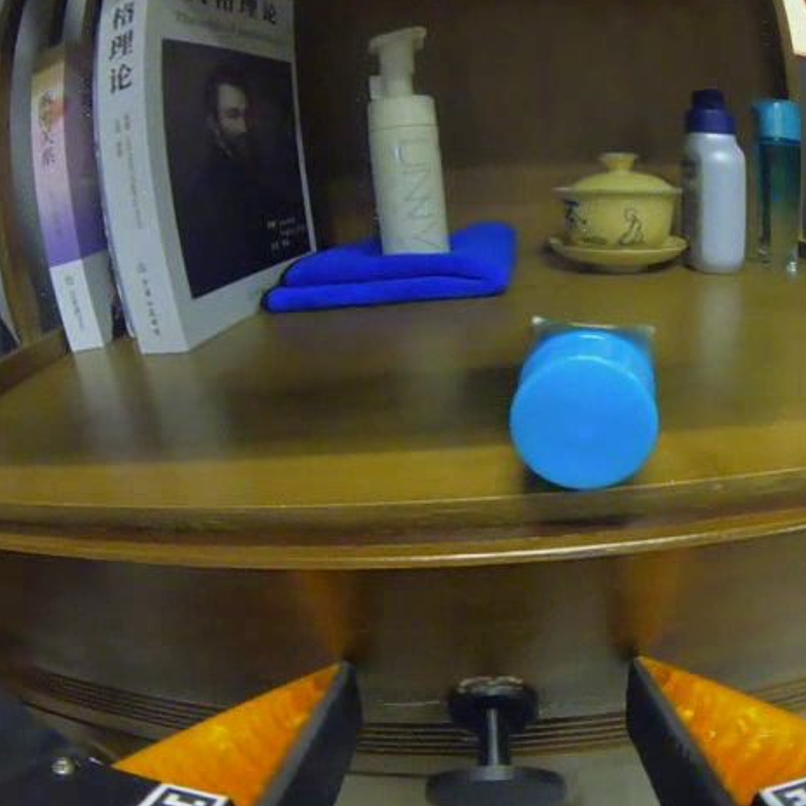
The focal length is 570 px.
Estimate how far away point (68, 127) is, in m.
0.214
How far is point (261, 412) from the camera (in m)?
0.174
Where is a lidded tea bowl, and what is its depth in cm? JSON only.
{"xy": [619, 211], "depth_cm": 29.9}
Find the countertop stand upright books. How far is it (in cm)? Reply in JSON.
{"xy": [190, 176], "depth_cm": 23.4}
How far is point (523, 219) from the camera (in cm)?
41.8
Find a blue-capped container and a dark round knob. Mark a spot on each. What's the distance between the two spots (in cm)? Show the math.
Blue-capped container: pixel (586, 405), depth ≈ 11.0 cm
Dark round knob: pixel (492, 744), depth ≈ 11.8 cm
Gap in the image plane ≈ 9.4 cm
Depth gap = 11.8 - 11.0 = 0.8 cm
Distance = √(gap in the image plane² + depth gap²) = √(9.4² + 0.8²) = 9.4 cm
